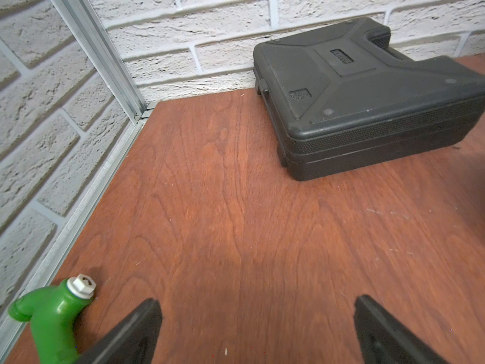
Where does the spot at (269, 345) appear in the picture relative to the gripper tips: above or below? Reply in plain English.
In the picture, the spot at (269, 345) is below the gripper tips.
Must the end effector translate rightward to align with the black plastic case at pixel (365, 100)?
Yes.
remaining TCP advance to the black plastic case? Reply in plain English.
The forward distance from the fingertips along the tool axis to the black plastic case is 13.6 cm.
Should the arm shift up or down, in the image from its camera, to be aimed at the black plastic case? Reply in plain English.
In the wrist camera image, pointing straight at the black plastic case requires the gripper to move up.
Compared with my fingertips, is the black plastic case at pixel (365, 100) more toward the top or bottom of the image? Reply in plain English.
The black plastic case at pixel (365, 100) is nearer the top of the image than the fingertips.
